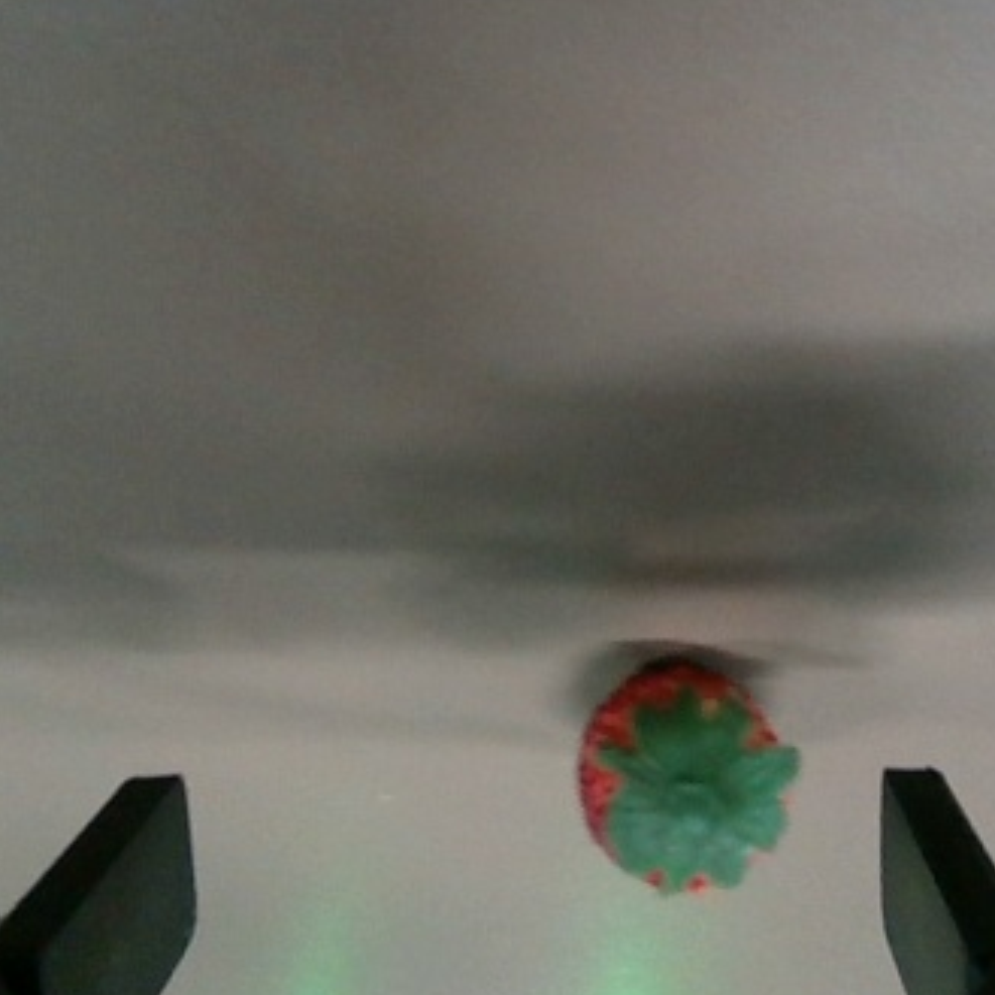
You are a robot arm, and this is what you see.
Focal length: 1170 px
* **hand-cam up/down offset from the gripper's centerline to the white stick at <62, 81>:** not in frame
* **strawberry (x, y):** <685, 772>
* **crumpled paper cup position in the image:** not visible
